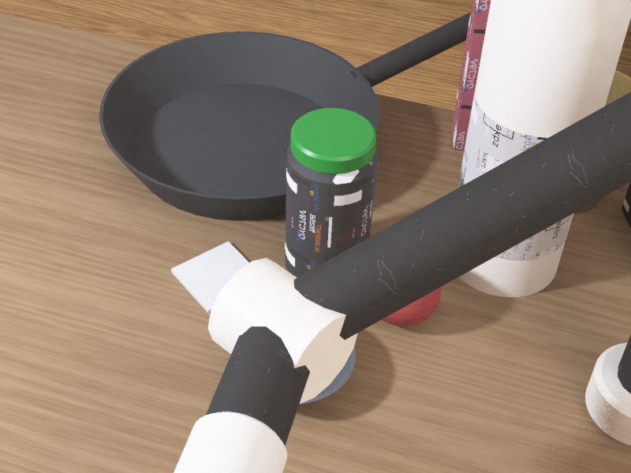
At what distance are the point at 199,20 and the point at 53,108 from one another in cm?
133.6

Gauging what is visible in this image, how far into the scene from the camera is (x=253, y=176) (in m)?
0.84

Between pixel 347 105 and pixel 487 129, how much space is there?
24.5 centimetres

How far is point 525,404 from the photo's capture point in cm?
67.9

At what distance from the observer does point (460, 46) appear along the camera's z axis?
2.15 metres

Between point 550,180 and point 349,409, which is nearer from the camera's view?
point 550,180

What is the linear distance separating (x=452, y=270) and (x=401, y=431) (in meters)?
0.21

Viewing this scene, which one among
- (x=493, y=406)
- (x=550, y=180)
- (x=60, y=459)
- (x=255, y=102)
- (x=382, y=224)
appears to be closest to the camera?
(x=550, y=180)

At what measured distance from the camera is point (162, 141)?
0.87 metres

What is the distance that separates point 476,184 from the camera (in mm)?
490

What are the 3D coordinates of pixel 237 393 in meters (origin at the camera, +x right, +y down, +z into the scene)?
(-0.036, 0.072, 0.449)

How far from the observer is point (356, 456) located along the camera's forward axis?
644 mm

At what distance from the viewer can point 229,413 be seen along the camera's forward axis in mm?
437

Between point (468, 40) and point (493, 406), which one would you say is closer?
point (493, 406)

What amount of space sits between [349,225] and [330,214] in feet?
0.06

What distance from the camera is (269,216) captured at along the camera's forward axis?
0.80 metres

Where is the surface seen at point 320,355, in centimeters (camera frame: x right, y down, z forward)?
(0.3, 5.9, 48.5)
